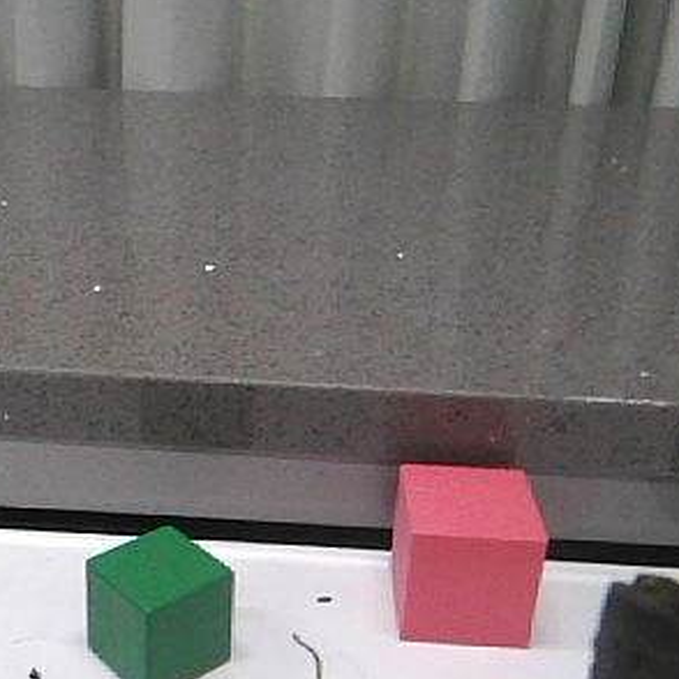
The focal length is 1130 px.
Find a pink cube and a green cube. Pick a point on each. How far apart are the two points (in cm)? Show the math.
Pink cube: pixel (467, 523), depth ≈ 50.8 cm
Green cube: pixel (160, 597), depth ≈ 47.4 cm
Difference in the image plane ≈ 13.9 cm
Depth difference = 50.8 − 47.4 = 3.4 cm
Straight-line distance = √(difference in the image plane² + depth difference²) = √(13.9² + 3.4²) = 14.3 cm
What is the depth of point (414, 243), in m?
0.74
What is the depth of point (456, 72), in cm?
112.8
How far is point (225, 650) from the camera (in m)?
0.51
